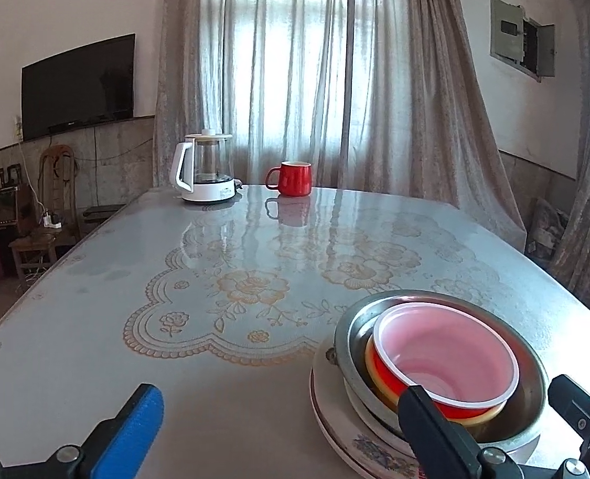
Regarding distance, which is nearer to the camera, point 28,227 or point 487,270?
point 487,270

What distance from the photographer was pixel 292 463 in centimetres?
18.1

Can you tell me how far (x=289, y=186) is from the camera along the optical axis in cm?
85.0

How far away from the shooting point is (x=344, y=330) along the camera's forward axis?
218mm

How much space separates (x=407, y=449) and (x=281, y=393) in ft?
0.40

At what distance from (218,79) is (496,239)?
67.60 inches

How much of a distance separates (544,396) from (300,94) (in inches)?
76.17

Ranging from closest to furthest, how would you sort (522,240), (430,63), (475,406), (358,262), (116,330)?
1. (475,406)
2. (116,330)
3. (358,262)
4. (430,63)
5. (522,240)

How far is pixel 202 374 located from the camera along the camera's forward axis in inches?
10.03

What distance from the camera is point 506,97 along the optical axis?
6.476 ft

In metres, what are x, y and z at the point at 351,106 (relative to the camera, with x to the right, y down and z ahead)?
(0.347, -0.828, 1.845)

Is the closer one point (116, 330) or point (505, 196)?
point (116, 330)

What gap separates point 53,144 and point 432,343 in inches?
100.00

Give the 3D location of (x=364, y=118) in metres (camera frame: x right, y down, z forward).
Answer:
(0.432, -0.768, 1.888)

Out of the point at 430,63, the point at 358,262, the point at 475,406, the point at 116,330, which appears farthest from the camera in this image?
the point at 430,63

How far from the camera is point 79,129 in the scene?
1803 millimetres

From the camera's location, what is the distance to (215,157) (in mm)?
741

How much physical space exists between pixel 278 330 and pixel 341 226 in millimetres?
376

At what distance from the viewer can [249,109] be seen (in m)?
1.83

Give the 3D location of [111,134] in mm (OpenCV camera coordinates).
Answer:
(-1214, -765, 1864)

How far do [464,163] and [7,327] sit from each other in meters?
2.16

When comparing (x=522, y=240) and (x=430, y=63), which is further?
(x=522, y=240)

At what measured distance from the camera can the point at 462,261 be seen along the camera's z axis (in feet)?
1.80
